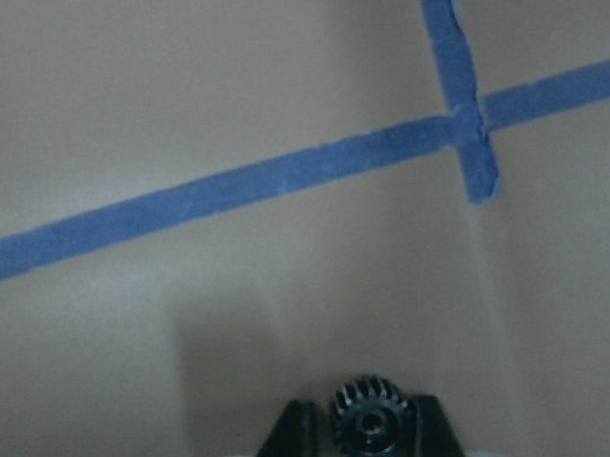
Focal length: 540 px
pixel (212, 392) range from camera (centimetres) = 15
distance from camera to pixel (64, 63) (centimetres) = 14
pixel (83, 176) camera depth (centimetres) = 14
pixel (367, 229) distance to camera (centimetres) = 15
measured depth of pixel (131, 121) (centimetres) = 14
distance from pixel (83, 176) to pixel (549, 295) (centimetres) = 13
